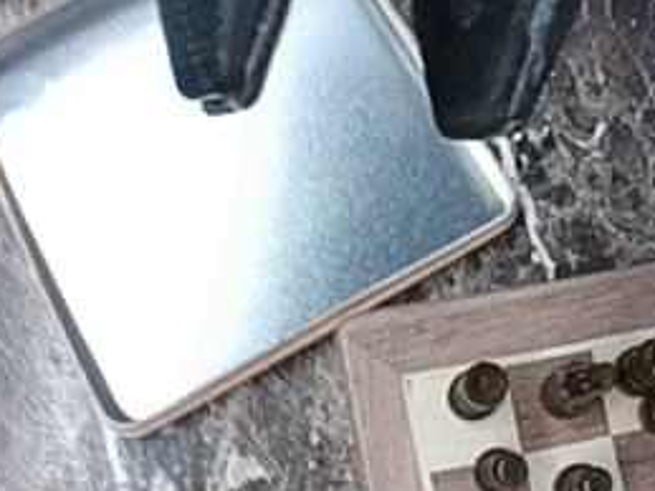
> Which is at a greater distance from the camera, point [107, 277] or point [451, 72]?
Point [107, 277], it's more distant.
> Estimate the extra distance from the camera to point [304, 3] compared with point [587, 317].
Just about 61 mm.
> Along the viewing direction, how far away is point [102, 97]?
That's 333 mm.
